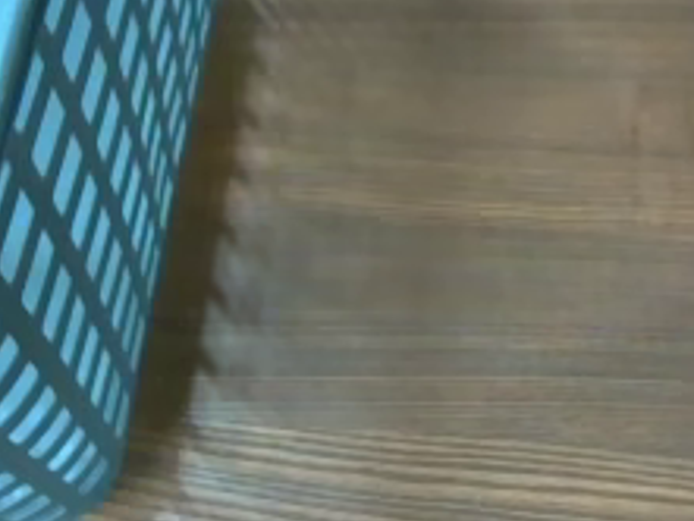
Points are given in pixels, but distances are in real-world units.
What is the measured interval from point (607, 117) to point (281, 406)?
0.241m

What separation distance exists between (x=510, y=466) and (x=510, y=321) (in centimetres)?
7.5

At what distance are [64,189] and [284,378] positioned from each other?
194mm

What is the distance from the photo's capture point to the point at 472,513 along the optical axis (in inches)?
18.29

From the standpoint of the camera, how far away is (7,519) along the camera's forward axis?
1.351 ft

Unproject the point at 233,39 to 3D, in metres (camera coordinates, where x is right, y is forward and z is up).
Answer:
(-0.063, 0.610, 0.128)

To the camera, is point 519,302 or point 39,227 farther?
point 519,302

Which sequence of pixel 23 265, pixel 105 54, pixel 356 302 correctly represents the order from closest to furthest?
1. pixel 23 265
2. pixel 105 54
3. pixel 356 302

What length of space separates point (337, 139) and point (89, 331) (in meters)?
0.224

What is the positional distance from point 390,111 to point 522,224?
0.102m

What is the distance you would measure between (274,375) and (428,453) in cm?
8.5

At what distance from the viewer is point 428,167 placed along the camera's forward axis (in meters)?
0.556

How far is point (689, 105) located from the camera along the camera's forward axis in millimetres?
562

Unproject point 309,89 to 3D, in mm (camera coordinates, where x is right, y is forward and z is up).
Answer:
(-19, 588, 97)

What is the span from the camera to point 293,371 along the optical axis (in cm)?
50.6

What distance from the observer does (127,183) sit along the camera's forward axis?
16.39 inches

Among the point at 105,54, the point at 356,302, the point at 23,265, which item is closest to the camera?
the point at 23,265

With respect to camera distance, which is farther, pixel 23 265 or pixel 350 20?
pixel 350 20

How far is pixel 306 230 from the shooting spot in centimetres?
54.4

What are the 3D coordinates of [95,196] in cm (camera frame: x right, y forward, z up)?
(-8.7, 37.4, 2.2)

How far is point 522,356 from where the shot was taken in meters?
0.499

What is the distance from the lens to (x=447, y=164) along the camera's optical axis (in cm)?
55.6
